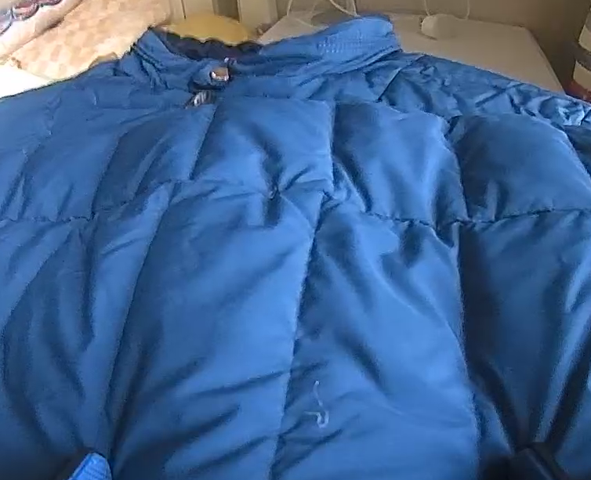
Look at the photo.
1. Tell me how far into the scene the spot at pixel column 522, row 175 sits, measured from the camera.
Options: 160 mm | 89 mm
160 mm
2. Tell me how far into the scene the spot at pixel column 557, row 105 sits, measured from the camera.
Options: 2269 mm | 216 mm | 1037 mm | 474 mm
216 mm
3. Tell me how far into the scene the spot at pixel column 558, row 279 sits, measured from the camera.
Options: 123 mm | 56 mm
123 mm
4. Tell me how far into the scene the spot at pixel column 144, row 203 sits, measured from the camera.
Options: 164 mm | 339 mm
164 mm
